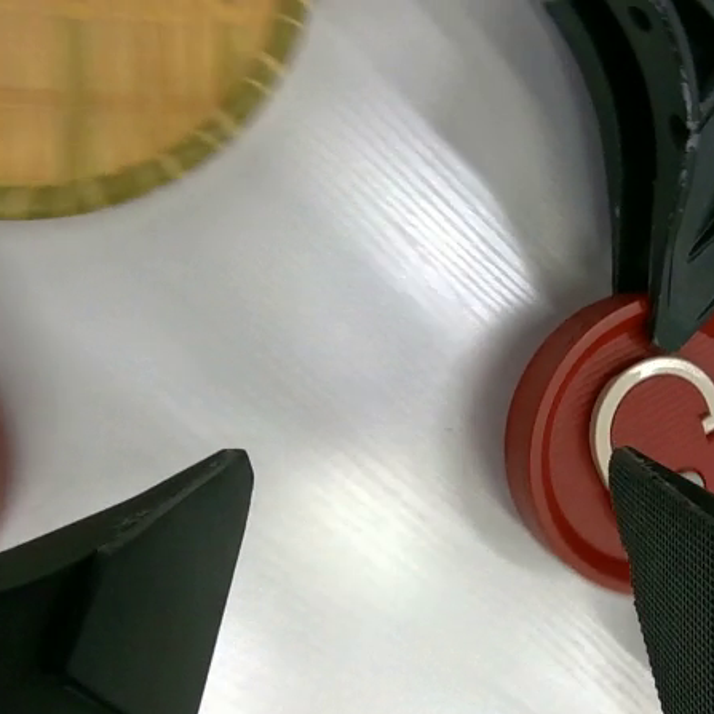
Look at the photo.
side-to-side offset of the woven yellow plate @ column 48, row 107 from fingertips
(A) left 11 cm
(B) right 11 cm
A
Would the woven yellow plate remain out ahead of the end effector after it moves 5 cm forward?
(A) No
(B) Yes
B
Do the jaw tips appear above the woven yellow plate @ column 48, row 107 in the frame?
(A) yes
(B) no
B
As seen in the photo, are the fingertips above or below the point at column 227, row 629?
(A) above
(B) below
A
